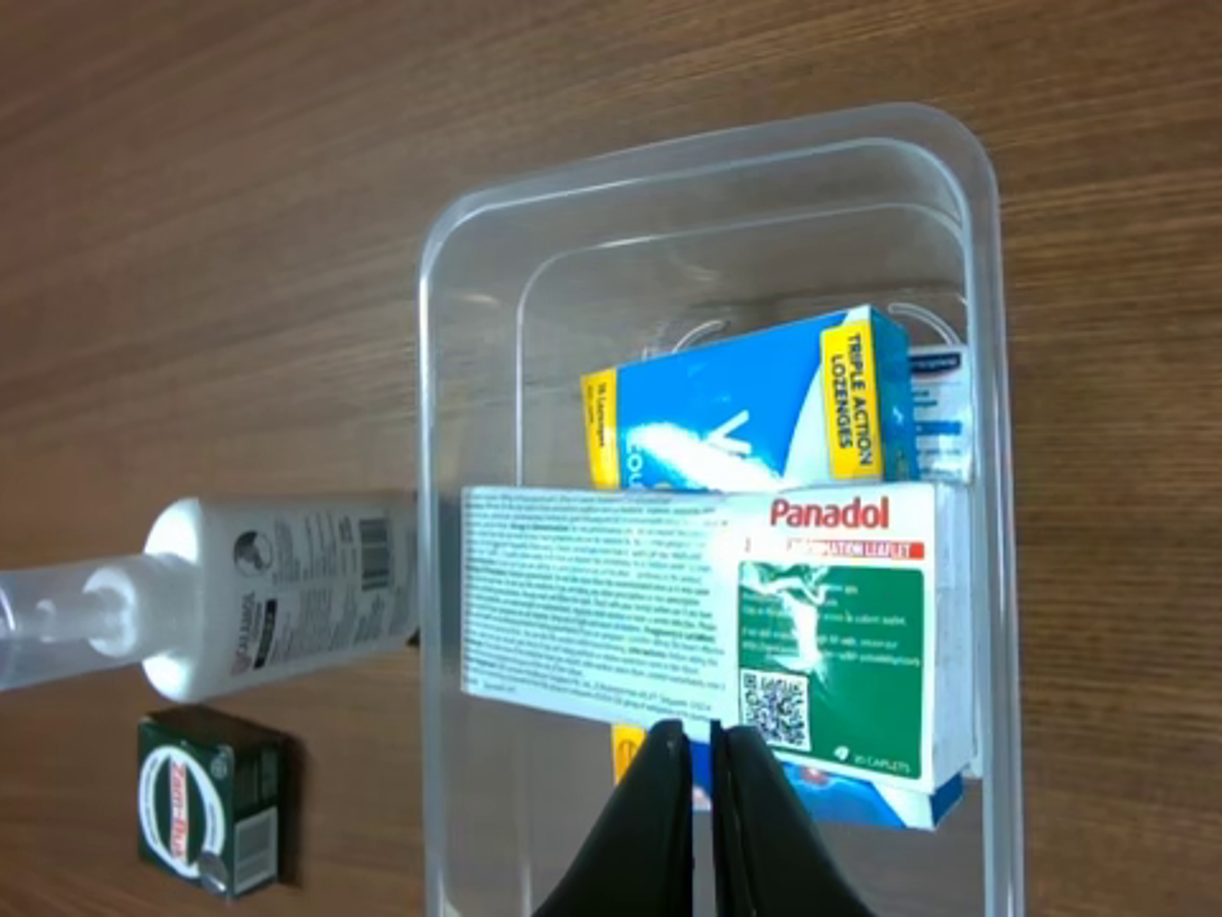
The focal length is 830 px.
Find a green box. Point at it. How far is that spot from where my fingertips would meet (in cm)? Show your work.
Where the fingertips would meet: pixel (718, 759), depth: about 9.5 cm
Green box: pixel (210, 755), depth: about 32.7 cm
Ahead = object depth - fingertip depth = 32.7 - 9.5 = 23.2 cm
Right of the fingertips: about -20.4 cm
Down from the fingertips: about 8.5 cm
Straight-line distance = sqrt(ahead^2 + right^2 + down^2) = sqrt(23.2^2 + (-20.4)^2 + 8.5^2) = 32.0 cm
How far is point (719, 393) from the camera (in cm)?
20.9
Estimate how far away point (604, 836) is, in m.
0.066
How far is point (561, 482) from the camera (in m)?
0.289
